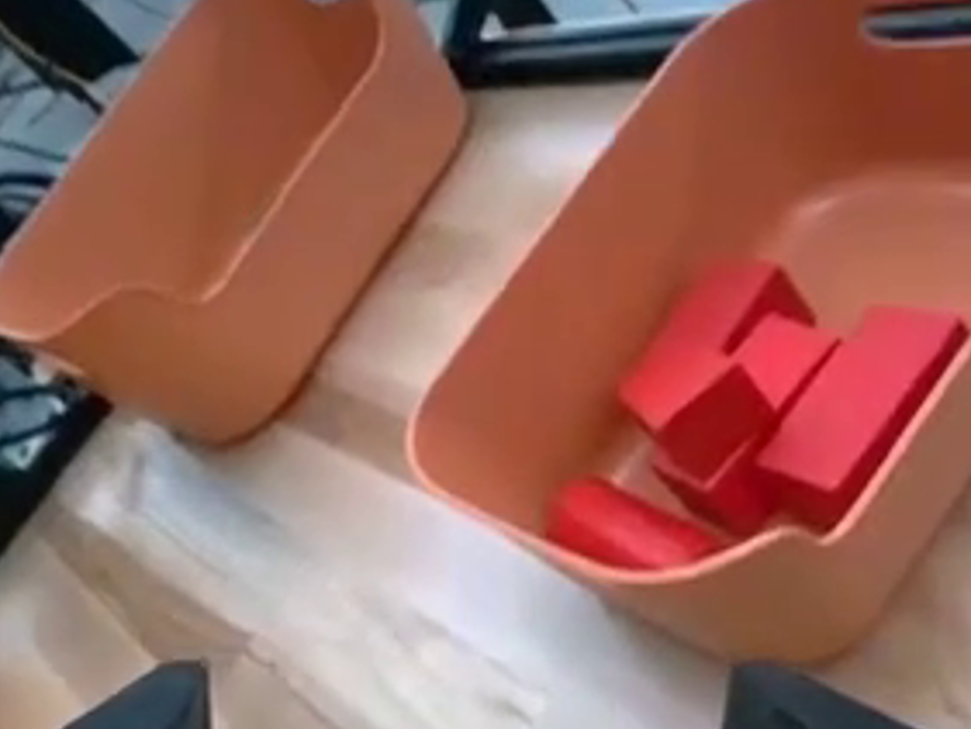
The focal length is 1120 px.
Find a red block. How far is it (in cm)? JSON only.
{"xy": [858, 405], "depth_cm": 31.2}
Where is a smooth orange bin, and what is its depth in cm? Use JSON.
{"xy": [910, 167], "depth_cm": 38.0}
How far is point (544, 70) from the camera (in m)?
0.58
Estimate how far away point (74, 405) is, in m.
0.73
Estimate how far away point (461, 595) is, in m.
0.42
